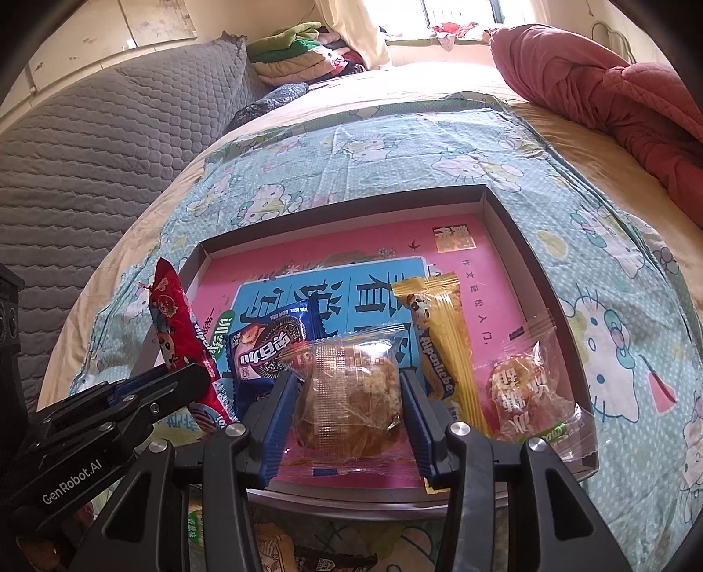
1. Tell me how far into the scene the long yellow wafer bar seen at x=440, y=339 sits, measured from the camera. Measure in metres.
0.122
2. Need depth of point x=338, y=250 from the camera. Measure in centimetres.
23.3
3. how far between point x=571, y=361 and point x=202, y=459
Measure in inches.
6.3
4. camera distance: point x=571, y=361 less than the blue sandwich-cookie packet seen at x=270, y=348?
Yes
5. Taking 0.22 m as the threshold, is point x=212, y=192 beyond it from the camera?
Yes
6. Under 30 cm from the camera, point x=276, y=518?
Yes
